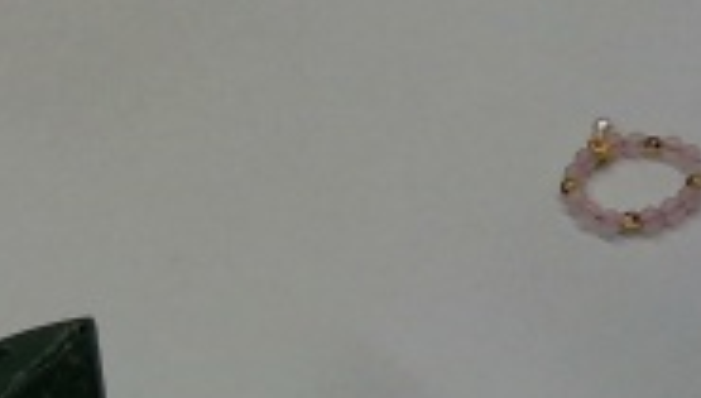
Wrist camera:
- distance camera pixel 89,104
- 225 mm
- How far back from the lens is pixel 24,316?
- 176 mm
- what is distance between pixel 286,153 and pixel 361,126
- 18 mm
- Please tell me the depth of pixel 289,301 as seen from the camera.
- 161 mm
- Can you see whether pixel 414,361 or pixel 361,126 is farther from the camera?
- pixel 361,126
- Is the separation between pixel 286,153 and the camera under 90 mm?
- no
